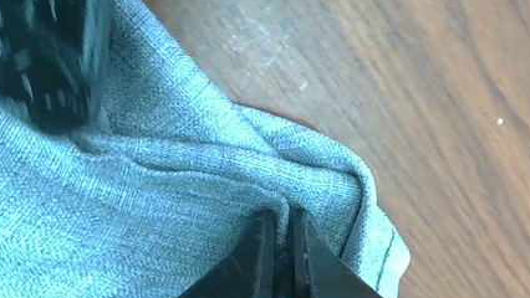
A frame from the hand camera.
**The cloth near (118, 211) - right of the hand or not?**
No.

